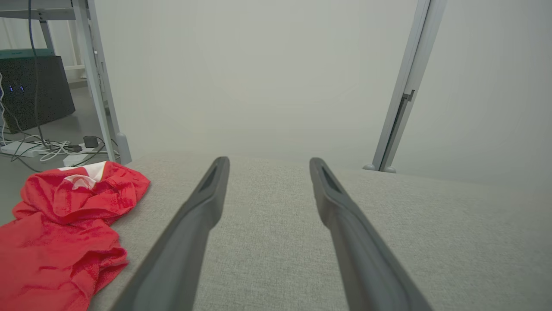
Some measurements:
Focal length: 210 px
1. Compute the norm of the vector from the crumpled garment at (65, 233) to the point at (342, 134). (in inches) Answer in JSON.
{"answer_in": 27.0}
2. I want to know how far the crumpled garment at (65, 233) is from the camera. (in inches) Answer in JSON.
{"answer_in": 9.1}
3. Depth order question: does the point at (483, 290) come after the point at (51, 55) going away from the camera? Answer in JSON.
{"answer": false}
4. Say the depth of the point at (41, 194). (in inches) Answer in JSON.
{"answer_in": 10.1}
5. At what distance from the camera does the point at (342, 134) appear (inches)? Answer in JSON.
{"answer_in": 27.9}
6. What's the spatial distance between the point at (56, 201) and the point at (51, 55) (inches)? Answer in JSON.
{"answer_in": 78.3}
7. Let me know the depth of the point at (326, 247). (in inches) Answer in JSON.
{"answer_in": 9.7}
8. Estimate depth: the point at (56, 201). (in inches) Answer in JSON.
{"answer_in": 9.9}
